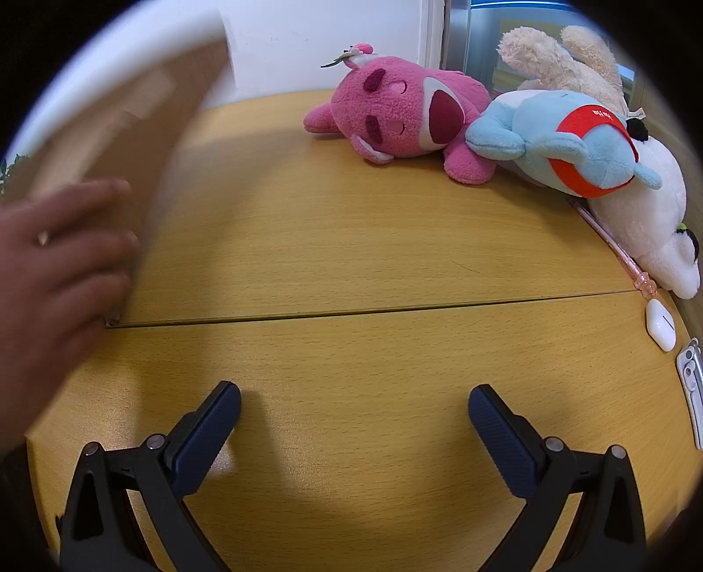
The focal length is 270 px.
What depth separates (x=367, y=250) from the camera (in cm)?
16.6

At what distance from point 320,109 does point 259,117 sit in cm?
22.5

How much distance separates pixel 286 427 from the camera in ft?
0.339

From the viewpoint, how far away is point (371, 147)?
0.736ft

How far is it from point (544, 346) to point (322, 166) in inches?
9.44

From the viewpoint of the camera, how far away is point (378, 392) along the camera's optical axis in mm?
114

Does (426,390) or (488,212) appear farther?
(488,212)

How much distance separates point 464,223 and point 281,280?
0.138 meters

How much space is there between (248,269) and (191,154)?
0.983 feet

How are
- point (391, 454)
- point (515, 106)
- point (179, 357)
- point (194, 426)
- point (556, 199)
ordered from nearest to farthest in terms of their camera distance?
1. point (194, 426)
2. point (391, 454)
3. point (179, 357)
4. point (515, 106)
5. point (556, 199)

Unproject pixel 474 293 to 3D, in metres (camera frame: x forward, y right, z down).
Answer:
(0.146, 0.070, -0.006)

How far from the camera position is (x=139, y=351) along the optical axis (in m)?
0.121

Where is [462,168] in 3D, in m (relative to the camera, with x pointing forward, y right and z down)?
(0.210, 0.099, -0.124)

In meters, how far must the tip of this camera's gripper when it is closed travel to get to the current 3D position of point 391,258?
0.075

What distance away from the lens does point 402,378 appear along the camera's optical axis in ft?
0.384

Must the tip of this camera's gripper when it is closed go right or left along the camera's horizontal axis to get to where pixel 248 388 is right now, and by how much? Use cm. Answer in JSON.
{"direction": "left", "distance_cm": 4.9}

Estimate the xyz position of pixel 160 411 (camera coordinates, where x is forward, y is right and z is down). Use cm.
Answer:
(10.2, -9.7, 5.4)

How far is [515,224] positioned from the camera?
0.189 meters

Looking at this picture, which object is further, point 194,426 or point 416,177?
point 416,177

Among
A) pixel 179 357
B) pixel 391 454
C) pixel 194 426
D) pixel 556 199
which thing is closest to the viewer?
pixel 194 426

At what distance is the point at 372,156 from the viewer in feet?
0.743

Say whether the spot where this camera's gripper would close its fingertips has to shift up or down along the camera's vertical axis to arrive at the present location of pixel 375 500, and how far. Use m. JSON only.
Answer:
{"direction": "down", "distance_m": 0.040}

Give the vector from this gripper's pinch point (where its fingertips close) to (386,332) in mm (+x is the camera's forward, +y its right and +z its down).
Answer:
(2, 15, -23)

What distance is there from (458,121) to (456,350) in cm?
20.7

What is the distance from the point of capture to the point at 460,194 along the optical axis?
0.693ft

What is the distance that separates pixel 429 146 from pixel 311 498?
27.2 centimetres

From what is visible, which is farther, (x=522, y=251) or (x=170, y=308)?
(x=522, y=251)
